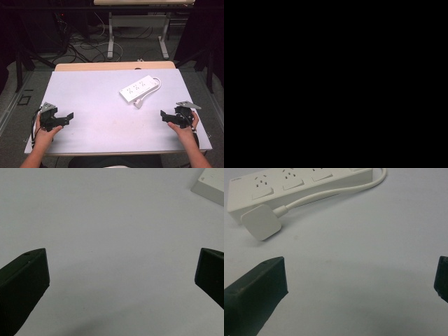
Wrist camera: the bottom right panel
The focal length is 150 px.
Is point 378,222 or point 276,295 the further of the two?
point 378,222

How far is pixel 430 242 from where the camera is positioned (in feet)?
0.550

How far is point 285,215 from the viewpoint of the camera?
0.225m

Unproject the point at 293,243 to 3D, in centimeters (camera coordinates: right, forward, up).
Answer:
(-5.2, 19.3, 1.1)

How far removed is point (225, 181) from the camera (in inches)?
11.95

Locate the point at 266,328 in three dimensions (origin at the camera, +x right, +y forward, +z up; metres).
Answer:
(-0.062, 0.140, -0.069)

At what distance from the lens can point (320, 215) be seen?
0.216 m

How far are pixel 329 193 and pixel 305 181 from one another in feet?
0.139

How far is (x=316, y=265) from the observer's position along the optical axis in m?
0.170

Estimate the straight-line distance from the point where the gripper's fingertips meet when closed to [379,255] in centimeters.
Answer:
6.4

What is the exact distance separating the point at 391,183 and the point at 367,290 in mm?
183

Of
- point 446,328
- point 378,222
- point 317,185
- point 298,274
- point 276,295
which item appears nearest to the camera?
point 276,295

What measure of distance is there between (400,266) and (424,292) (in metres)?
0.033

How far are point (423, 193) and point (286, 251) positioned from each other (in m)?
0.208

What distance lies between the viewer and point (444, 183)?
0.730 feet

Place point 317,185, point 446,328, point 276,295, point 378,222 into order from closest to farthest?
point 276,295 < point 446,328 < point 378,222 < point 317,185

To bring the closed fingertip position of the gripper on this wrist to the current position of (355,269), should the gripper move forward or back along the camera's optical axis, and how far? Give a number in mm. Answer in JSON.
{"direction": "forward", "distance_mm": 49}

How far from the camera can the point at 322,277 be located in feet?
0.528

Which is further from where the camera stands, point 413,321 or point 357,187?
point 357,187

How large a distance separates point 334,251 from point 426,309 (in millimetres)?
108

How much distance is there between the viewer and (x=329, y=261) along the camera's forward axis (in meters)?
0.171

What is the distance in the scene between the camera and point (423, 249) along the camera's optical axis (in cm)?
16.4

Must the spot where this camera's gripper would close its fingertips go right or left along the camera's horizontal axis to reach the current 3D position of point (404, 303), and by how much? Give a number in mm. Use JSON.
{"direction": "right", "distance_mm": 46}

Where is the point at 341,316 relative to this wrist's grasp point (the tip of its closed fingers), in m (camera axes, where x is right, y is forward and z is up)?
(-0.011, 0.025, -0.051)

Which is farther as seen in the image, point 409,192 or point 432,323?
point 409,192

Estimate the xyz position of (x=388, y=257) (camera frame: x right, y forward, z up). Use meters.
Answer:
(0.057, 0.164, -0.007)

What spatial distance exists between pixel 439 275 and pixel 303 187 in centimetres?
19.8
